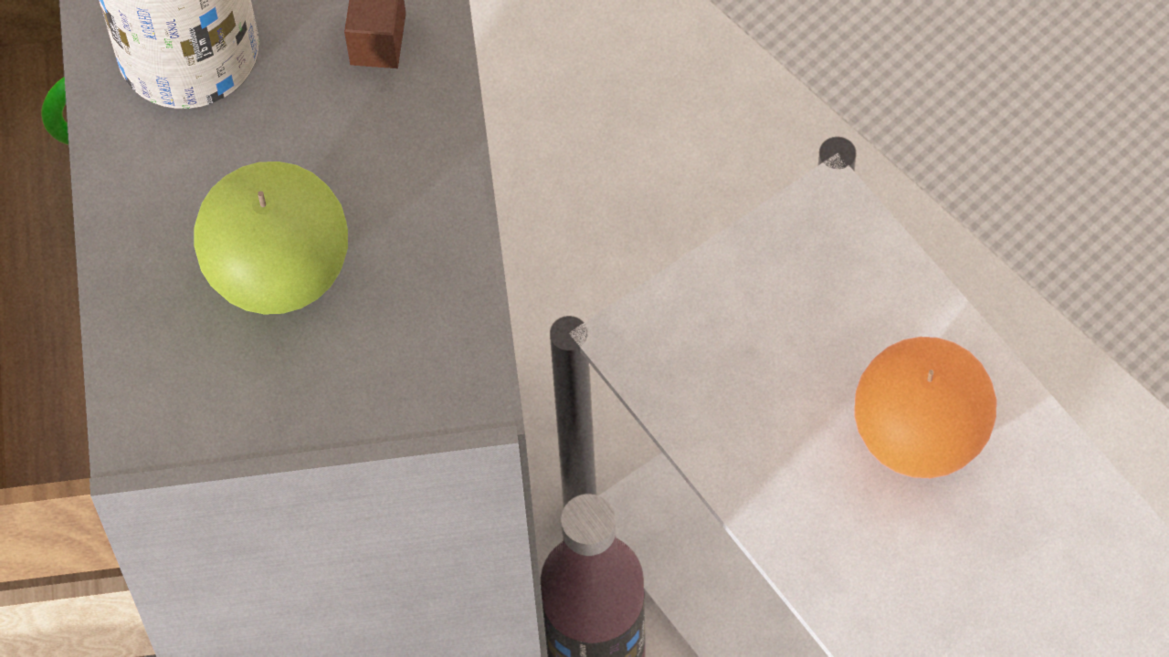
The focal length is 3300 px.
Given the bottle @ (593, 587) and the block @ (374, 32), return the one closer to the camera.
block
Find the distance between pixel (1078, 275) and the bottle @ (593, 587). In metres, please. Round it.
1.1
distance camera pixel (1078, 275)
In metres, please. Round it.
2.8
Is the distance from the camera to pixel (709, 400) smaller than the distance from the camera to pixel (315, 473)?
nope
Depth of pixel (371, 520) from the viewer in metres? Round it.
1.5
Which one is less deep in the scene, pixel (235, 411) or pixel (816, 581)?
pixel (235, 411)
